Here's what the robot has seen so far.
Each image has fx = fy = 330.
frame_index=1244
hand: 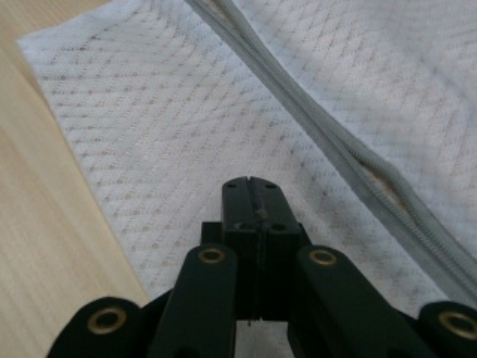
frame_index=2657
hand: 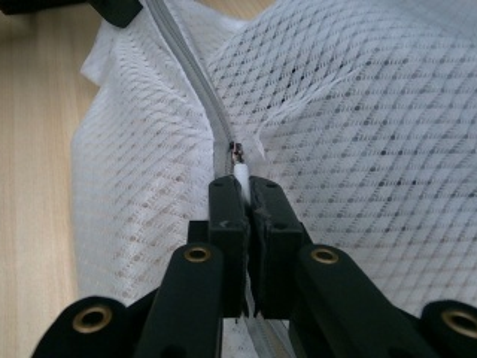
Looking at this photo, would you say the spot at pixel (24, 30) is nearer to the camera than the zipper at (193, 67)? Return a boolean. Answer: False
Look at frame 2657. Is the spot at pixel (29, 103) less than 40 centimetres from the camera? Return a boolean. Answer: True
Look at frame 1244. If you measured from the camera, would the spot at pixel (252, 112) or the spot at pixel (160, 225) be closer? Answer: The spot at pixel (160, 225)
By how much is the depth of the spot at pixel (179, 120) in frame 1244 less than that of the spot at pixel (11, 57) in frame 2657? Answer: 10.5 centimetres
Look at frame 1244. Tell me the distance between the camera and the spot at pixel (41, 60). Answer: 13.7 centimetres
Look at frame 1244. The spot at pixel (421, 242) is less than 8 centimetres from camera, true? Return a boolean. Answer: False
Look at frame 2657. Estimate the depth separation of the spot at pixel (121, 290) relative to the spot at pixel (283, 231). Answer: 4.3 centimetres
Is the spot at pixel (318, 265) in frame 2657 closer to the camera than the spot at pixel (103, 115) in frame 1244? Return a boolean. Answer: True
